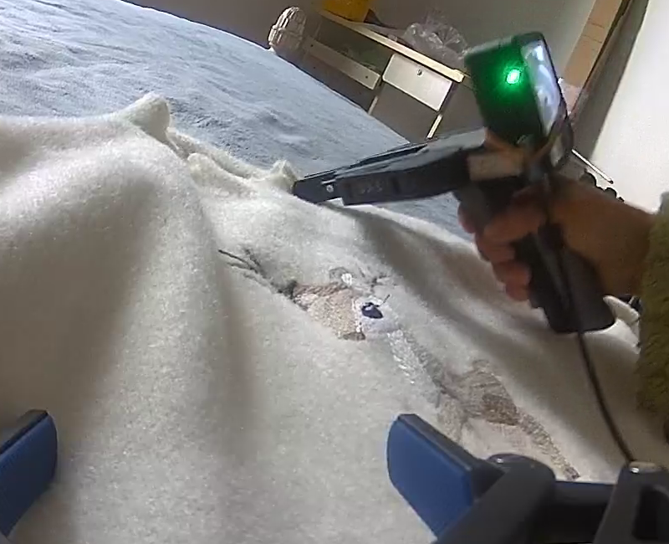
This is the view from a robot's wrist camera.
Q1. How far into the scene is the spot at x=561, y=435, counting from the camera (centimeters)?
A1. 28

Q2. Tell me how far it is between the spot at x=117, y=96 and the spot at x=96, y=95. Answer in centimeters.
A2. 2

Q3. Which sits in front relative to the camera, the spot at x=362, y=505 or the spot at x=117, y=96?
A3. spot at x=362, y=505

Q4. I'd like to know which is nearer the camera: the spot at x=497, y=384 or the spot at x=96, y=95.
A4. spot at x=497, y=384

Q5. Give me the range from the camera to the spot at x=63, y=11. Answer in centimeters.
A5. 73

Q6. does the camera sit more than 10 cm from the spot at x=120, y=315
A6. Yes.

